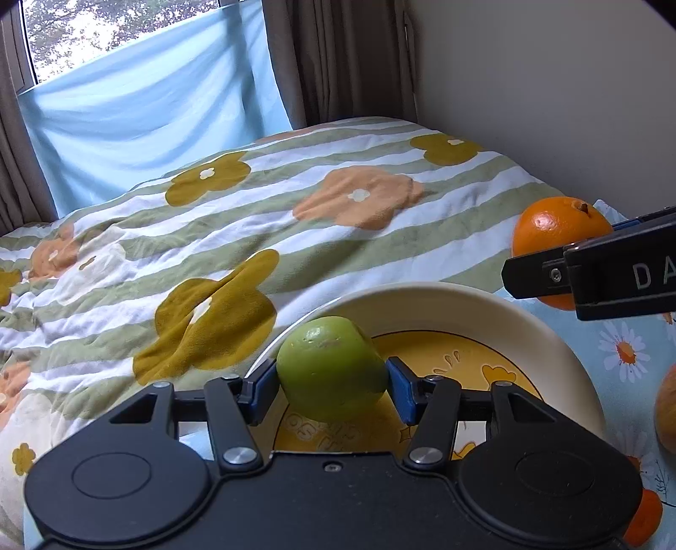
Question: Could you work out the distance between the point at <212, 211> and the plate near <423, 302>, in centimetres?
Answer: Around 65 cm

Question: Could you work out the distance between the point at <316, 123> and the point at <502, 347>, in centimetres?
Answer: Around 131 cm

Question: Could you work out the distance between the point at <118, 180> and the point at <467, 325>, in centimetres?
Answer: Around 145 cm

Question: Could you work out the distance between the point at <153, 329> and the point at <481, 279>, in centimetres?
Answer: Around 57 cm

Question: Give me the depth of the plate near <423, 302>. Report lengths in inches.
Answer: Around 8 in

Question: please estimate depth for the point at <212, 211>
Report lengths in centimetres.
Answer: Around 71 cm

